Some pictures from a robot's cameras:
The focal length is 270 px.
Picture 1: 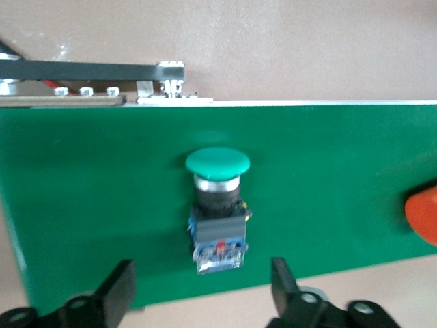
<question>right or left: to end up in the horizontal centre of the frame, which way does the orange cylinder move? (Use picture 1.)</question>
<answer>left</answer>
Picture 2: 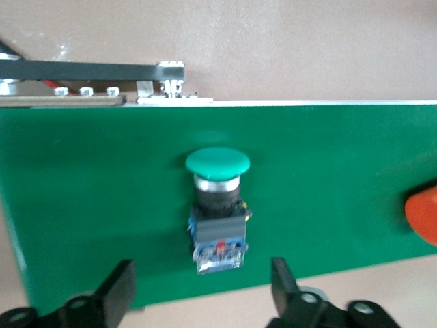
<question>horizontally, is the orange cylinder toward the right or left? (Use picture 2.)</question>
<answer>right</answer>
